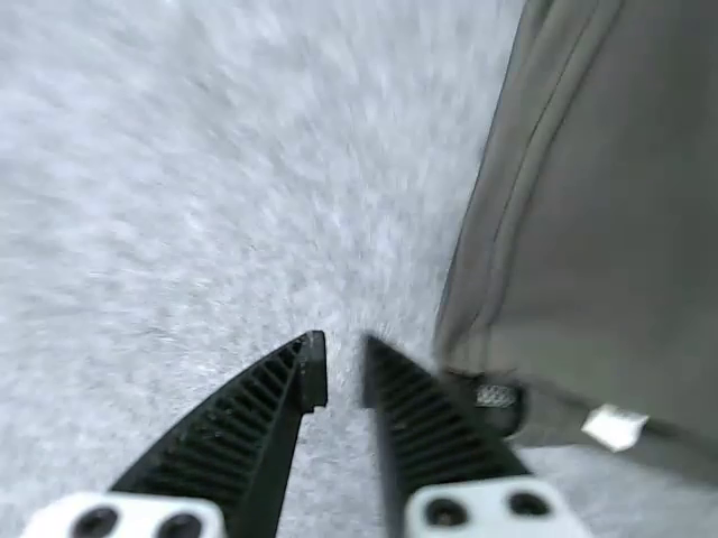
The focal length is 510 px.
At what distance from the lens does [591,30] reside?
0.495 feet

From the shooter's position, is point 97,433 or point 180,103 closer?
point 180,103

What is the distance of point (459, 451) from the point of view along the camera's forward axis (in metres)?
0.086

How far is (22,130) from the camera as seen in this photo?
0.550 ft

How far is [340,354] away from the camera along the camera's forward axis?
0.190m

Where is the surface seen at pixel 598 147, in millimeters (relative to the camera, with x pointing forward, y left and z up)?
(164, -81, 37)

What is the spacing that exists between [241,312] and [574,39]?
14.0 centimetres

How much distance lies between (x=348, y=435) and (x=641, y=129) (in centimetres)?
14.9

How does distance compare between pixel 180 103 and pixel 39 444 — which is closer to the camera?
pixel 180 103

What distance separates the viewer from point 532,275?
178mm

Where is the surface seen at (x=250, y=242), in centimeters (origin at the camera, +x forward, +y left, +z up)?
(17.8, 3.3, 0.7)

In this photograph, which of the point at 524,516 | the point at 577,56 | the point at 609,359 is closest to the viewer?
the point at 524,516

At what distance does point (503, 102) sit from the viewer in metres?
0.159

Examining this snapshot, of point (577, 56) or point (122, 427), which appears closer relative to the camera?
point (577, 56)

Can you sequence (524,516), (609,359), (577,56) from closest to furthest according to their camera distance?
(524,516)
(577,56)
(609,359)

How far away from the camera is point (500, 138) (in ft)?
0.534

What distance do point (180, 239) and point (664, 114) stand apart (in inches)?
6.41

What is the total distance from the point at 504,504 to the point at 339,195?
0.116 m

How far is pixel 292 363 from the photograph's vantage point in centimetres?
11.7

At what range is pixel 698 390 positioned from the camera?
18.5 centimetres

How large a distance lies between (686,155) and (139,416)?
0.216 m

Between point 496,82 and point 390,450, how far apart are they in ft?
0.389

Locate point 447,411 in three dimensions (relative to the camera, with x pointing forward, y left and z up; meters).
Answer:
(0.096, -0.019, -0.028)
